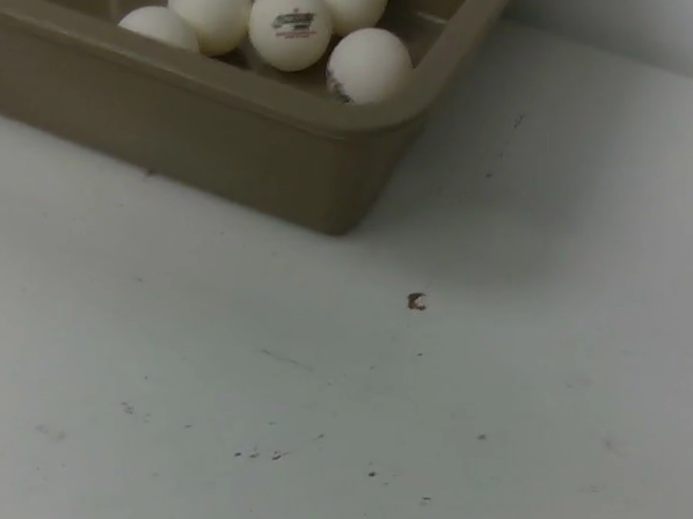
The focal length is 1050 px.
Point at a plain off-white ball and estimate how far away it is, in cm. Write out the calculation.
Position in the image: (202, 12)
Edges: (179, 15), (248, 15)
Span in pixels = 248 - 179 = 69 px
Physical span ≈ 3.2 cm
Depth = focal length × physical span / span in pixels = 1050 × 3.2 / 69 = 48.7 cm
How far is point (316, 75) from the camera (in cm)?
51.5
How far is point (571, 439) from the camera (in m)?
0.41
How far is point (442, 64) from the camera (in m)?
0.39
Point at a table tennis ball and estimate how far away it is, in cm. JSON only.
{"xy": [289, 17], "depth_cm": 48.5}
